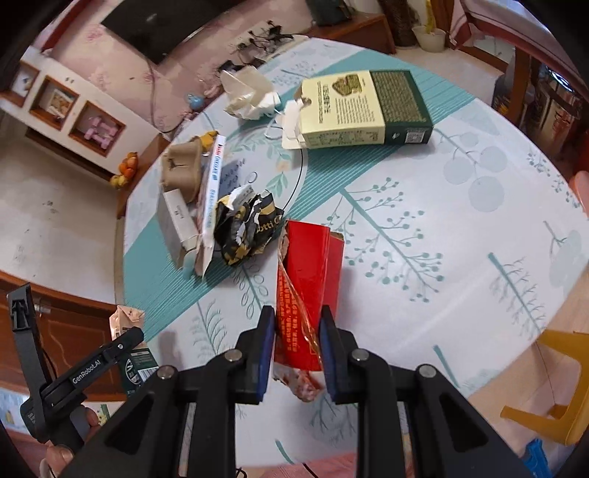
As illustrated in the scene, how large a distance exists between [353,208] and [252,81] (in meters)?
0.269

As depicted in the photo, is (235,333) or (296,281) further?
(235,333)

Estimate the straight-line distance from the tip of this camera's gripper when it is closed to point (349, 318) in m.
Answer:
0.062

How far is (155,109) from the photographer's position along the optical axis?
43.37 inches

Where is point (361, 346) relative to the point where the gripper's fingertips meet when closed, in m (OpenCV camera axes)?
(0.050, 0.037, 0.031)

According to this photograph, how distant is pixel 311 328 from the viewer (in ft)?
0.322

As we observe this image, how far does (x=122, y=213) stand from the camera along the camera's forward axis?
107.9 centimetres

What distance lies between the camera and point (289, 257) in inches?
4.45

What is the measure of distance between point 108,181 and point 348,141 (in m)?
3.533

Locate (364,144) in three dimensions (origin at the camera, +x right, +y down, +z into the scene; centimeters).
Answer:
(7.3, -11.4, 21.0)

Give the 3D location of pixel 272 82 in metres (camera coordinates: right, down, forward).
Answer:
(-0.043, -0.327, 0.339)

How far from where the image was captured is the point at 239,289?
0.751 feet

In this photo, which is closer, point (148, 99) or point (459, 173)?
point (459, 173)

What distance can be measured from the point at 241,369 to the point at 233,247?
138 millimetres

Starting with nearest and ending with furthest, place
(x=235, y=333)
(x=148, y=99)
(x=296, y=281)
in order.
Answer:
1. (x=296, y=281)
2. (x=235, y=333)
3. (x=148, y=99)

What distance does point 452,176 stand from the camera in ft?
0.522

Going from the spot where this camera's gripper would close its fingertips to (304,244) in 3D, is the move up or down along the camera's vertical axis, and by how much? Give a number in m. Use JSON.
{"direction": "up", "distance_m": 0.041}

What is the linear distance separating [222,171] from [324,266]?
0.263 m

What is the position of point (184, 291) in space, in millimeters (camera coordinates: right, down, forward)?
(-147, 50, 270)

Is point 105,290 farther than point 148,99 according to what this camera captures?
Yes

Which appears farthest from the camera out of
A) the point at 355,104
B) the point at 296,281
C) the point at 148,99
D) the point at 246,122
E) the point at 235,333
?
the point at 148,99

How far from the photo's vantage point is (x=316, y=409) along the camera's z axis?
159 mm

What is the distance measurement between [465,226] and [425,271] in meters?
0.053

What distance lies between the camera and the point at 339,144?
202 millimetres

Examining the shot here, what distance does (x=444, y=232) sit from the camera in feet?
0.504

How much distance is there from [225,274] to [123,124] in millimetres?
1557

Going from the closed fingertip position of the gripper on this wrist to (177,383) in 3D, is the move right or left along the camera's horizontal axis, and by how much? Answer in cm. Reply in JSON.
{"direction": "left", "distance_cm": 4.0}
